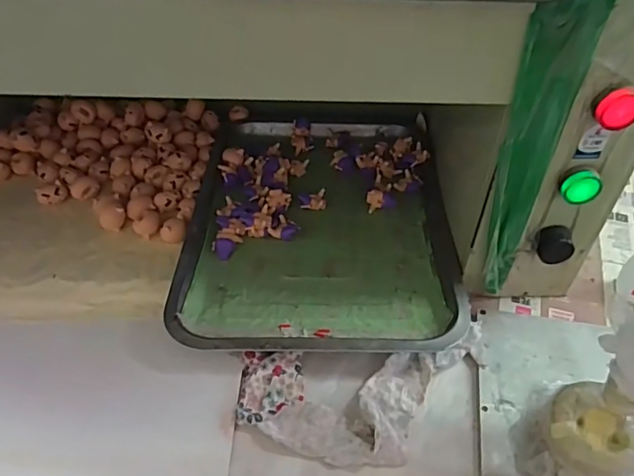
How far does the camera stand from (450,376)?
43.1 centimetres

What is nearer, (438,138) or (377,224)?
(377,224)

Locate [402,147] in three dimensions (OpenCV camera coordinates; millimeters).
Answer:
(101, -107, 602)

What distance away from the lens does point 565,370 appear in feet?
1.39

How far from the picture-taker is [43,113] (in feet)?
2.02

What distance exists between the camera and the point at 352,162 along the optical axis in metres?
0.60

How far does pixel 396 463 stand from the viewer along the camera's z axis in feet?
1.25

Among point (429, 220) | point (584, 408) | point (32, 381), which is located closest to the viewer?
point (584, 408)

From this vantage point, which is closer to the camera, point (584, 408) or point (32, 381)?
point (584, 408)

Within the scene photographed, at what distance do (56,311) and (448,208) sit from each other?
40.0 cm

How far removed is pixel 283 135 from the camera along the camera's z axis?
2.121ft

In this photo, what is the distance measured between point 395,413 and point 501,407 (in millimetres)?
84

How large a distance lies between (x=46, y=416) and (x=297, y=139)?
0.40 meters

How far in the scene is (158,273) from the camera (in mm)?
490

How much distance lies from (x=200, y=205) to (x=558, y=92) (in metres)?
0.35

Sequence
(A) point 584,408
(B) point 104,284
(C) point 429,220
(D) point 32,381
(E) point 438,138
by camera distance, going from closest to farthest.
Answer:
(A) point 584,408, (D) point 32,381, (B) point 104,284, (C) point 429,220, (E) point 438,138

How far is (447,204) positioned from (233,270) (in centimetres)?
23.6

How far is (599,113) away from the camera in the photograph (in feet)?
1.11

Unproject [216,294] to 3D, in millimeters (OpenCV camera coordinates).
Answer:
(-94, 53, 476)

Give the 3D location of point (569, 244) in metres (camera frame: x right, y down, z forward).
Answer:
(0.209, 0.005, 0.422)

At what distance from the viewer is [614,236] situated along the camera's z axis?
547 millimetres

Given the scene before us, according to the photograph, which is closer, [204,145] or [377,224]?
[377,224]

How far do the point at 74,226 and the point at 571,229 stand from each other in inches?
18.96
